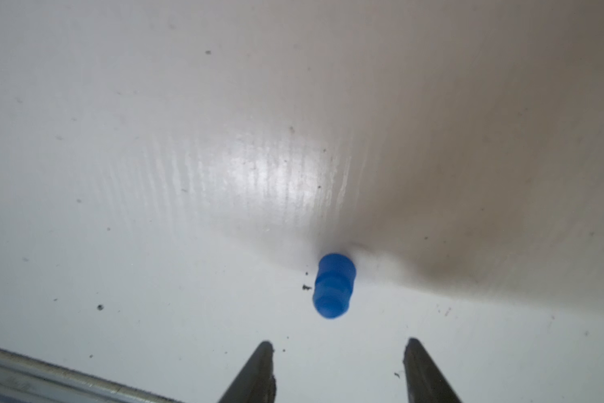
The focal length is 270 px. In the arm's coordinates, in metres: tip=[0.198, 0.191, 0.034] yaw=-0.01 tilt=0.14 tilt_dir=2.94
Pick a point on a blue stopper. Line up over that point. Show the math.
Blue stopper: at (336, 276)
Going straight down, the gripper lands at: (344, 292)
Gap right in the picture ≈ -0.002 m
Gap up in the picture ≈ 0.017 m
Picture right, in the arm's axes = (cos(yaw), sin(yaw)) = (cos(-0.01), sin(-0.01)) = (1.000, -0.010)
Picture up, in the arm's axes = (-sin(yaw), cos(yaw)) = (0.010, 1.000)
Move = gap right × picture right + gap up × picture up = -0.002 × (1.000, -0.010) + 0.017 × (0.010, 1.000) = (-0.002, 0.017) m
Goal = tip + move = (0.198, 0.191) + (-0.002, 0.017) = (0.196, 0.208) m
Length of the move = √((-0.002)² + 0.017²) = 0.017 m
Already lined up (within 0.02 m)? 0.017 < 0.02, so yes
